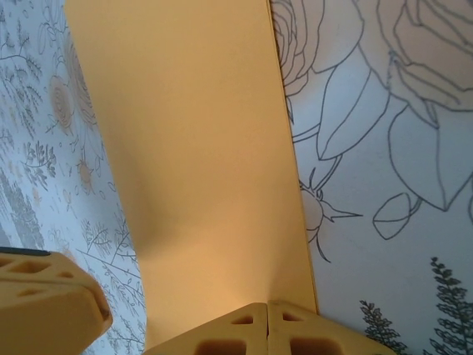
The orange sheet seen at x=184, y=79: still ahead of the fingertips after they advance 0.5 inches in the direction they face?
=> yes
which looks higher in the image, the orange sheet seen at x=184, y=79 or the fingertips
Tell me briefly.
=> The orange sheet seen at x=184, y=79 is higher in the image.
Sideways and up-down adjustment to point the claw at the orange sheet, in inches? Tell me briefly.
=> I'd say 0.9 inches to the left and 2.4 inches up.
